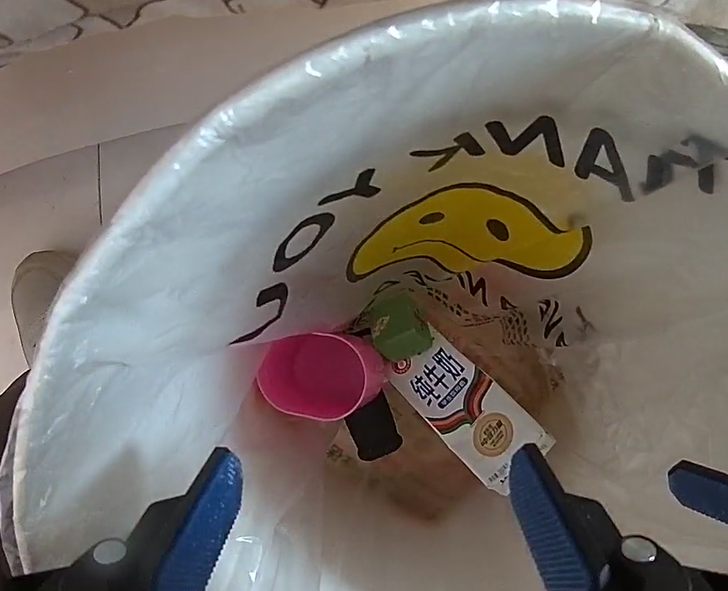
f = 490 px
[request] At which pixel can you see the lined bin, and how far away, in cm? Don't guess: give 'null' if it isn't shown.
[reply] x=217, y=189, 8.4 centimeters
[request] Give the pixel coordinates of the pink cup. Don't guess: give 'null' if it isn't shown.
[reply] x=315, y=378
[request] Find the depth of the surface at x=618, y=211.
[reply] 14.4 centimeters
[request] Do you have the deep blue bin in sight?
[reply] nope
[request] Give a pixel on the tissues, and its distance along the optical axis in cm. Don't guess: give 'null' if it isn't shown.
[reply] null
[request] What's the distance from my viewpoint to the surface at x=350, y=464?
[reply] 31.5 centimeters
